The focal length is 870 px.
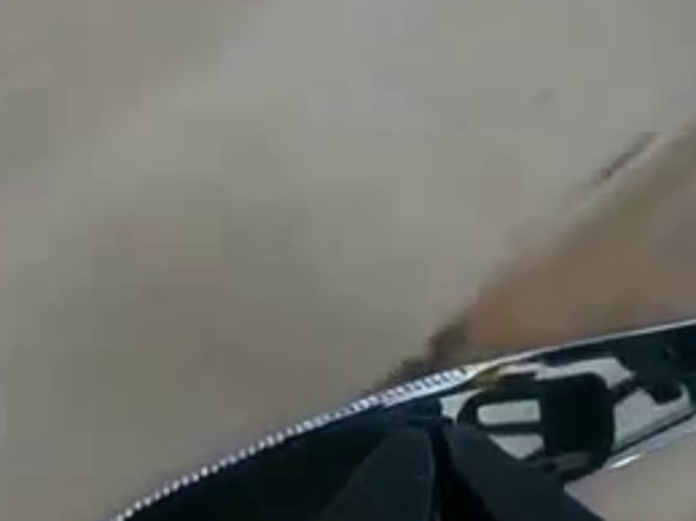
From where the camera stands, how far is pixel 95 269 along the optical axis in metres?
0.10

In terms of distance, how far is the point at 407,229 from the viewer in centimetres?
11.0

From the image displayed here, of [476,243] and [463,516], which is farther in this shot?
[476,243]

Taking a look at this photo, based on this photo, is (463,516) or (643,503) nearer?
(463,516)

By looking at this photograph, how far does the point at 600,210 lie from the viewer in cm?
11.6

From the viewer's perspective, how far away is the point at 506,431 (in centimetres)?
10.8

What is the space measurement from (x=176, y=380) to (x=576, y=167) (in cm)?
5.8

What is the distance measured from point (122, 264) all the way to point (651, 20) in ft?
0.25

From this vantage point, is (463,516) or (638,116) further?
(638,116)

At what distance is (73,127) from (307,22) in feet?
0.10

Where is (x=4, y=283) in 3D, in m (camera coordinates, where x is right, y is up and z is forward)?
(-0.039, -0.003, 0.098)

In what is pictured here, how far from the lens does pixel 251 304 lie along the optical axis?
10.4 cm

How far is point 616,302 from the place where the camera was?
0.379 ft

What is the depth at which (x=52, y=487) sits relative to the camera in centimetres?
9.7

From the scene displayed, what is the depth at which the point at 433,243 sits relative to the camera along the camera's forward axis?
11.0 cm

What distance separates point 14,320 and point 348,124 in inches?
1.79

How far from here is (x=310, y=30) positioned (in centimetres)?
10.8

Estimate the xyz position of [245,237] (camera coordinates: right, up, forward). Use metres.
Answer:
(-0.012, 0.003, 0.105)

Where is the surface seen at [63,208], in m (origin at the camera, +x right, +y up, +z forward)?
(-0.033, 0.006, 0.101)
